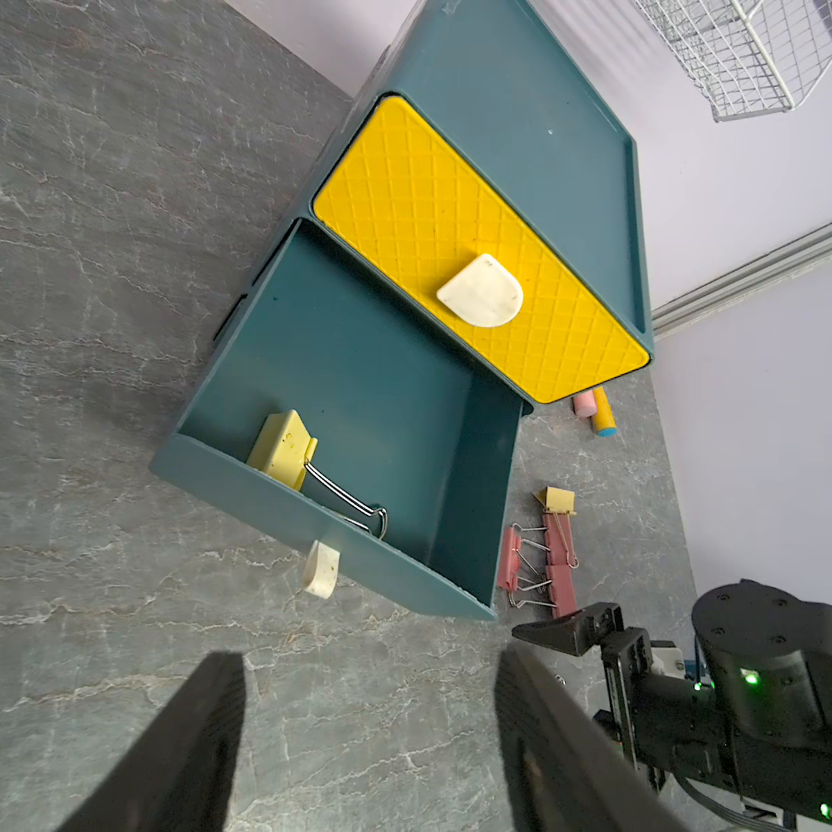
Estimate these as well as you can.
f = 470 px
Sliding the bottom drawer at (326, 351) over to the yellow drawer at (405, 200) would move it in the image in this vertical direction: up.
To avoid the bottom drawer at (326, 351), the gripper should sidestep right.
